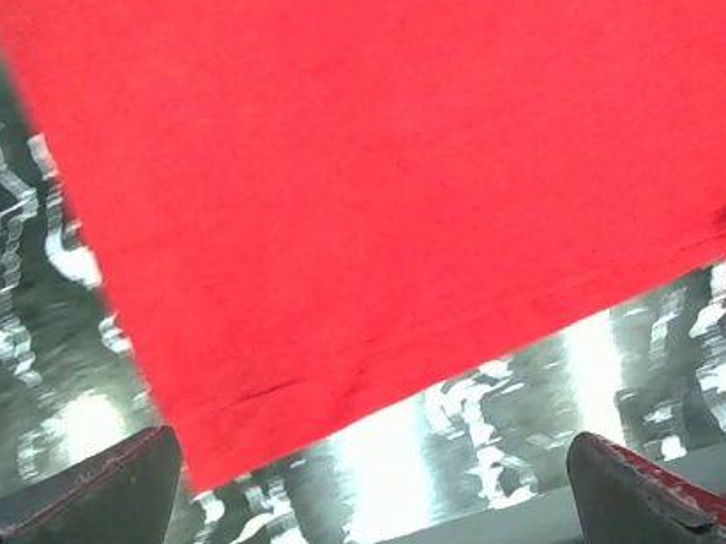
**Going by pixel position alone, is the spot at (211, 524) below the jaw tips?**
yes

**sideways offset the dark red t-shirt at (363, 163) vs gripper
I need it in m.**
0.010 to the left

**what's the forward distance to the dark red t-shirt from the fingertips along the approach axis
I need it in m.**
0.240

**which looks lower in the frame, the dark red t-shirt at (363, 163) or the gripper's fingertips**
the gripper's fingertips

